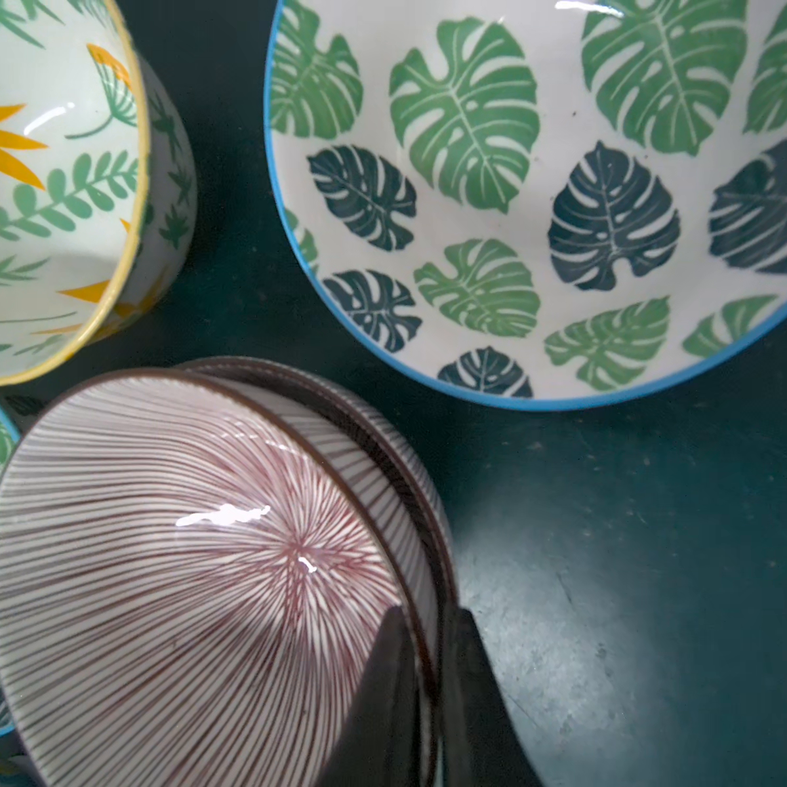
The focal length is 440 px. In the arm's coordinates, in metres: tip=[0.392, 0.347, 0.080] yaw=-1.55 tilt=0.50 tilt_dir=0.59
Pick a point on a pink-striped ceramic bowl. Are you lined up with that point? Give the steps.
Pink-striped ceramic bowl: pixel (183, 545)
Spot straight below the gripper: (465, 529)
Error right in the image ≈ -0.075 m
Error up in the image ≈ 0.005 m (as if seen from straight overhead; perspective puts the point's pixel below the landing spot)
Image right, in the arm's axes = (cos(yaw), sin(yaw)) = (cos(-1.55), sin(-1.55)) = (0.021, -1.000)
Image up, in the arm's axes = (-sin(yaw), cos(yaw)) = (1.000, 0.021)
Move = error right · image right + error up · image up = -0.075 · (0.021, -1.000) + 0.005 · (1.000, 0.021) = (0.003, 0.075) m
Target = tip + move = (0.392, 0.347) + (0.003, 0.075) = (0.395, 0.422) m
Distance to move = √(0.003² + 0.075²) = 0.075 m
Lined up (within 0.02 m)? 0.075 ≥ 0.02, so no
